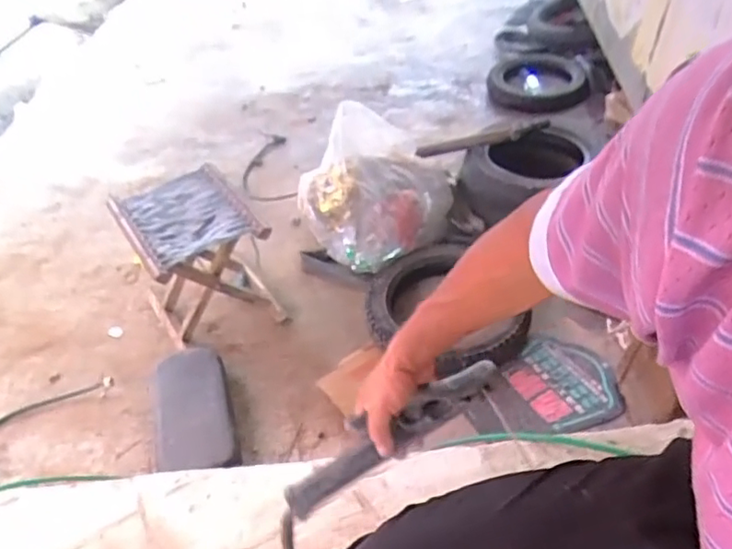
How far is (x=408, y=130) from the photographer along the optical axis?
193.2 centimetres

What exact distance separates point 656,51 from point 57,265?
64.40 inches

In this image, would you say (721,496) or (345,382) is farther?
(345,382)

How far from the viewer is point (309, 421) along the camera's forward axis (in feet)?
3.962

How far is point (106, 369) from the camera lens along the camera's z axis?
4.340ft

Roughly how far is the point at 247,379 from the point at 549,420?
0.633 meters

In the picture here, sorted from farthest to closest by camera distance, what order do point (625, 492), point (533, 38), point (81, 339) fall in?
1. point (533, 38)
2. point (81, 339)
3. point (625, 492)

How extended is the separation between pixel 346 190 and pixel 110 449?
0.730 meters

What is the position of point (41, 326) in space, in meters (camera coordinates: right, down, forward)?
(-0.796, 0.128, 1.477)

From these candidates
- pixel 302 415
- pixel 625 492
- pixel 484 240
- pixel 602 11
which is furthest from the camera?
pixel 602 11

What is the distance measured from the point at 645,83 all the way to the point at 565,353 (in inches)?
27.93

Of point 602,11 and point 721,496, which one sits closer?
point 721,496

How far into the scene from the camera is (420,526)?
0.358m

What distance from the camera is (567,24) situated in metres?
2.407

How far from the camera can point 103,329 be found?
4.636ft

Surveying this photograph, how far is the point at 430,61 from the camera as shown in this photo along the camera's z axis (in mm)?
2279

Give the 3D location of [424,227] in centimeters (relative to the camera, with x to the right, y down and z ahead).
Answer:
(14.0, -11.4, 142.2)

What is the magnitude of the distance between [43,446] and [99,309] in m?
0.386

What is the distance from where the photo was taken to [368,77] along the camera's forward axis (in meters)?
2.128

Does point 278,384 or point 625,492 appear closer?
point 625,492

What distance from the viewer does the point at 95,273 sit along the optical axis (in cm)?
161.5

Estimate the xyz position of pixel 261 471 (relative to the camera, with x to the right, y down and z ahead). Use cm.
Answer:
(-15.3, 28.9, 87.5)

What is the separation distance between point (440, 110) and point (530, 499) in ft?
6.111
